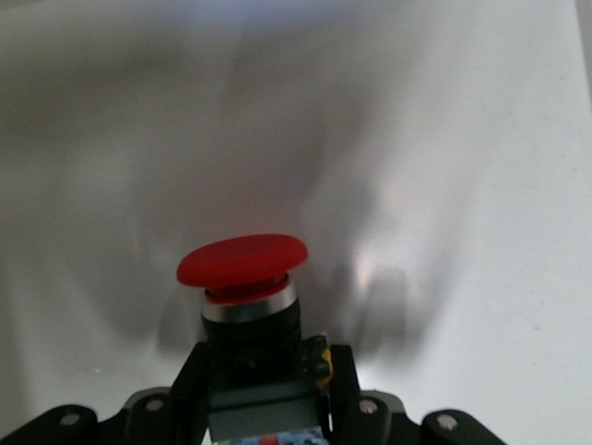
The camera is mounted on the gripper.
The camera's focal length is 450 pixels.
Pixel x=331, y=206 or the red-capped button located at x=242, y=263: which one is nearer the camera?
red-capped button located at x=242, y=263
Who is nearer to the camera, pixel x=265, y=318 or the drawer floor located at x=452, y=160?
pixel x=265, y=318
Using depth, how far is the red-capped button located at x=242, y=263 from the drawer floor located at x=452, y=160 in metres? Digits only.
0.079
